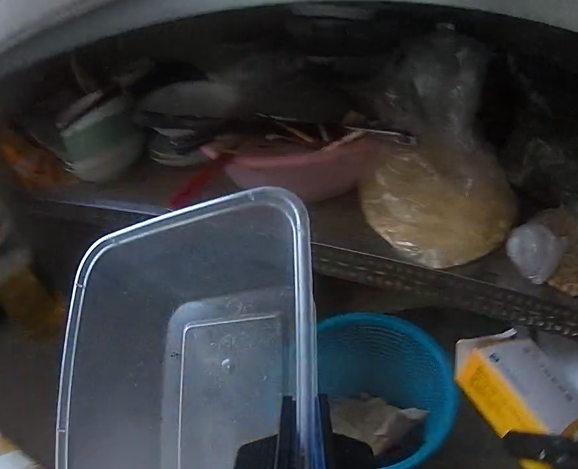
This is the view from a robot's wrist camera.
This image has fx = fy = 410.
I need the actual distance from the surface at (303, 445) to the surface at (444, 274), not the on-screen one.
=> 38.3 centimeters
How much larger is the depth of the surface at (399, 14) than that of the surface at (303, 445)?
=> 50.4 centimeters
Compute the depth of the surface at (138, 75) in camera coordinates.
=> 89.2 centimeters
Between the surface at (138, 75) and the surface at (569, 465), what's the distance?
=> 103.9 centimeters
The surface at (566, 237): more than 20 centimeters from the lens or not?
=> Yes
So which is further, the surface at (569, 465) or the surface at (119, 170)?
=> The surface at (119, 170)
